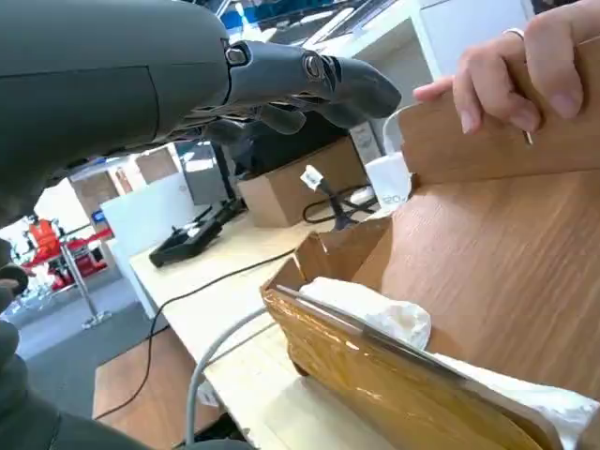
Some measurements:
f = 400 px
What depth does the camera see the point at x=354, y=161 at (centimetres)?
93.8

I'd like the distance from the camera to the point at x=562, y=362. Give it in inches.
6.4

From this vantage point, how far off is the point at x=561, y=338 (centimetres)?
17.0

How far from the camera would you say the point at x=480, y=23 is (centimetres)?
54.8

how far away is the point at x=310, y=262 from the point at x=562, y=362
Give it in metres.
0.154

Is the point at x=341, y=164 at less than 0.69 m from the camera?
Nope.

